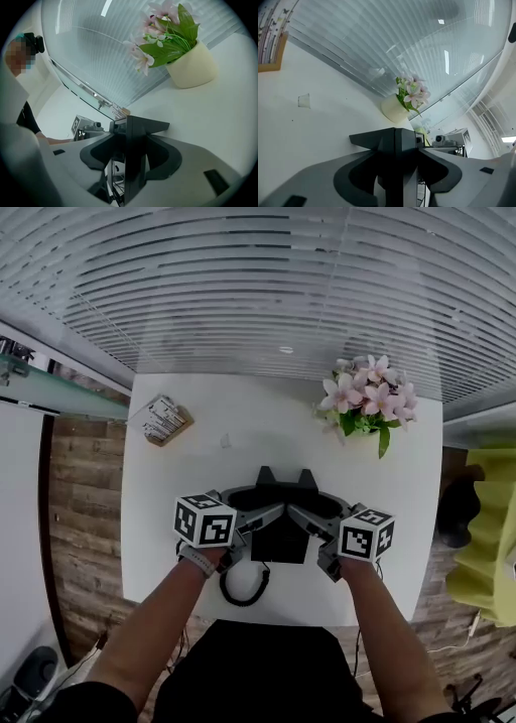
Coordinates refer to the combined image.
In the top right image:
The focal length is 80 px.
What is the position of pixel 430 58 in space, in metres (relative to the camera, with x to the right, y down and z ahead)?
(0.199, -0.222, 0.303)

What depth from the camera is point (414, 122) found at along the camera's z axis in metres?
0.76

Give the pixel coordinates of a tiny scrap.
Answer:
(304, 100)

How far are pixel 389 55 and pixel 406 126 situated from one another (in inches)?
14.05

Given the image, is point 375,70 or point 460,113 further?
point 460,113

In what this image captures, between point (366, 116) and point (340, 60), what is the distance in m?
0.21

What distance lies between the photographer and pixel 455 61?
0.33 meters

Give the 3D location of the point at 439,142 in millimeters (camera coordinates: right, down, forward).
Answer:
(152, 111, 172)

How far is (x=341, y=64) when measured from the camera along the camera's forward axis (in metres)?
0.24

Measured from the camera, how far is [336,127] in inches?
5.10

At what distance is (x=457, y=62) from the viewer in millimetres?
336

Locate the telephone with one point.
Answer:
(388, 137)

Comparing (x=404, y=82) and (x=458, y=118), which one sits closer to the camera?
(x=404, y=82)

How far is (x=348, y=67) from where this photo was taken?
262mm

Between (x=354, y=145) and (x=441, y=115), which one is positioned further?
(x=441, y=115)

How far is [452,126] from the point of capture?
95.84 inches

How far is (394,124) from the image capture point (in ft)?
1.05

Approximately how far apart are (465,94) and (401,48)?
3.542ft

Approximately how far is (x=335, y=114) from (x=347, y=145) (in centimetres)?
6.6
